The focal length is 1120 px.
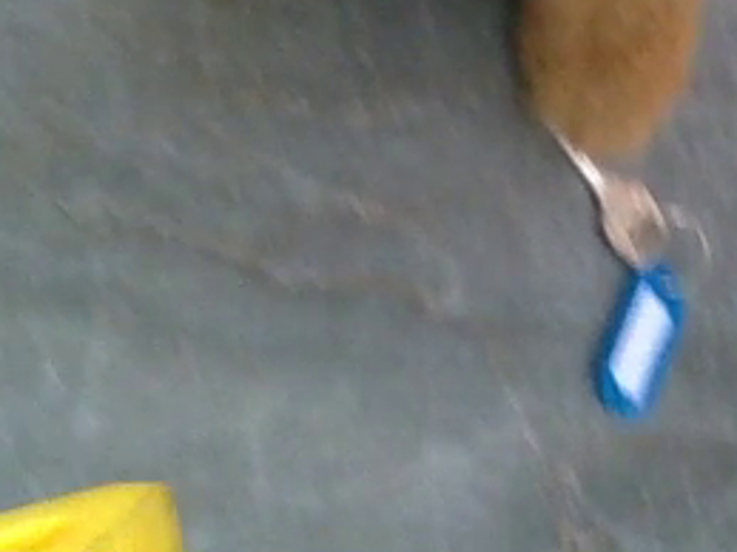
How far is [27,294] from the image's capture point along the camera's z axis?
0.238 m

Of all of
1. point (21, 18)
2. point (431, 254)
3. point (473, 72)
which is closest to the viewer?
point (21, 18)

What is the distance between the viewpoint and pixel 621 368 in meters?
0.308

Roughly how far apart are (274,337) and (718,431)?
0.142 m

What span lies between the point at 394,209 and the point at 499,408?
0.187 feet

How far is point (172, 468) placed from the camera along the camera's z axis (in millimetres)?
244

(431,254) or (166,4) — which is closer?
(166,4)

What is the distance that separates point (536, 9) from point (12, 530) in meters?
0.244

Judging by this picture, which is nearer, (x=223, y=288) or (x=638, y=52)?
(x=223, y=288)

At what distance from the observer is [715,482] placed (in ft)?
1.050

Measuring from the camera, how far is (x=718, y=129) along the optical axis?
0.359 m

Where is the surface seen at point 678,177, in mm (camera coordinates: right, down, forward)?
(97, -30, 343)

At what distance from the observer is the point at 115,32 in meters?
0.260

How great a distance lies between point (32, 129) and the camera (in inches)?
9.65

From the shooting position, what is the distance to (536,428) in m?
0.293

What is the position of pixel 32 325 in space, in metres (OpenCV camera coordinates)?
(-0.066, 0.009, 0.237)

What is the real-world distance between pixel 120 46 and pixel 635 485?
17.4 cm
